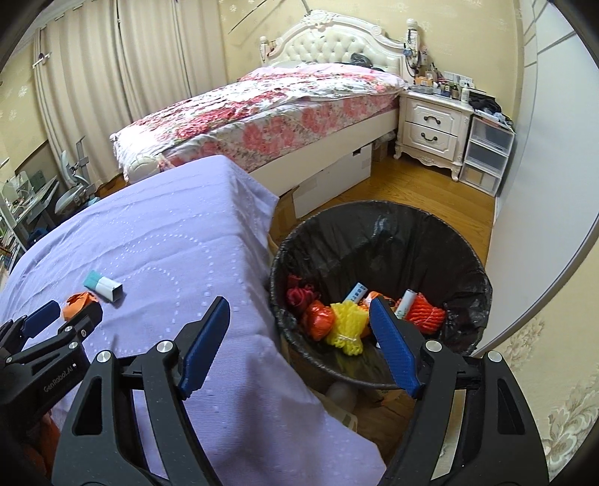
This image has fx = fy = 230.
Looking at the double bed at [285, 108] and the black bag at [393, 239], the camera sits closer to the black bag.
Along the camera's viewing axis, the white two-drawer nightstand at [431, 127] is 1278 millimetres out.
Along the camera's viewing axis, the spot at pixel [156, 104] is 2030 millimetres out.
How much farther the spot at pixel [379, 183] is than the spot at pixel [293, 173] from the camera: 448 millimetres.
